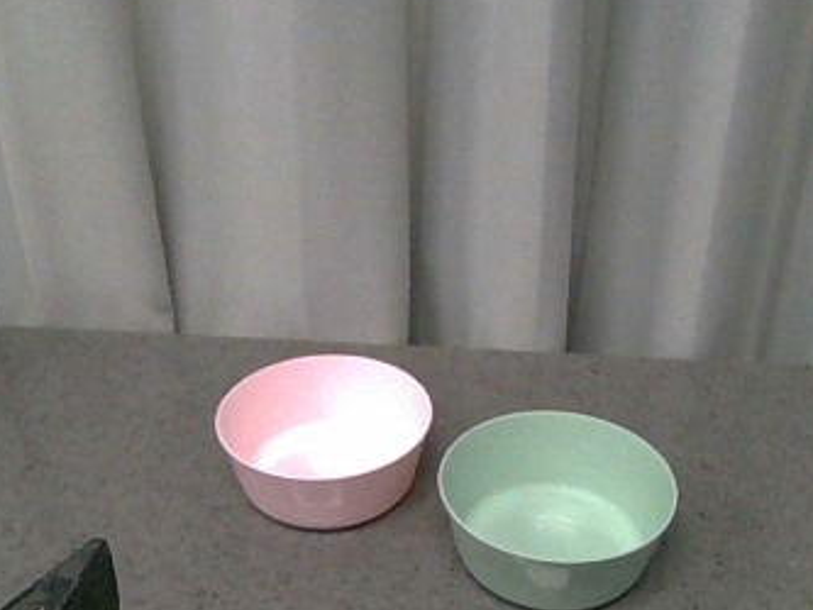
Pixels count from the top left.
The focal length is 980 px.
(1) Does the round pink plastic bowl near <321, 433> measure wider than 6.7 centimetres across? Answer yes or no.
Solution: yes
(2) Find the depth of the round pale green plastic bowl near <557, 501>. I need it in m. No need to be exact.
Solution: roughly 0.53 metres
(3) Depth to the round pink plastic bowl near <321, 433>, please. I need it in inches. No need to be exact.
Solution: roughly 23 inches
